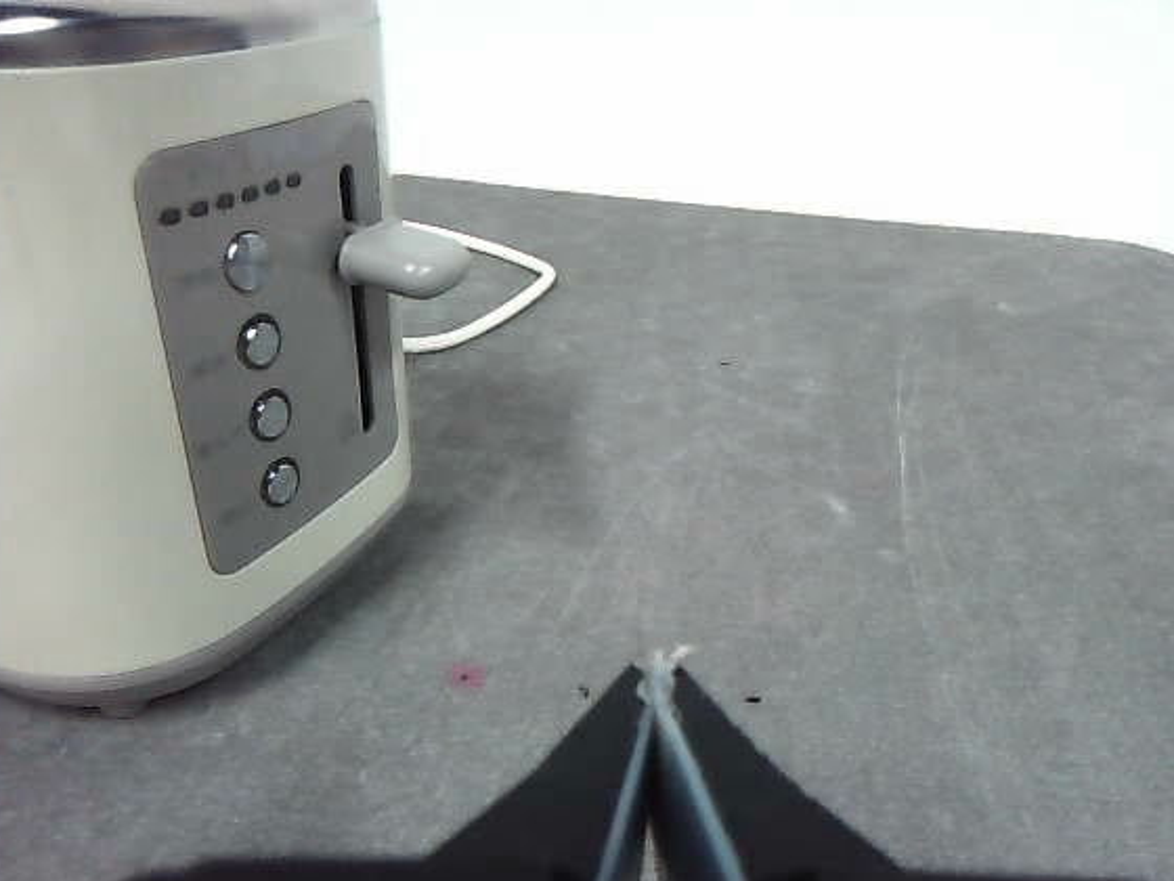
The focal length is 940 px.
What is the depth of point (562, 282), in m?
0.576
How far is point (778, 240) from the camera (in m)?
0.685
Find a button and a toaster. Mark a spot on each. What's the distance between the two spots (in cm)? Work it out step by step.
Button: pixel (246, 252), depth ≈ 22.7 cm
Toaster: pixel (200, 252), depth ≈ 21.4 cm
Gap in the image plane ≈ 0.6 cm
Depth gap = 22.7 - 21.4 = 1.3 cm
Straight-line distance = sqrt(gap in the image plane^2 + depth gap^2) = sqrt(0.6^2 + 1.3^2) = 1.4 cm
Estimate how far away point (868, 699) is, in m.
0.301
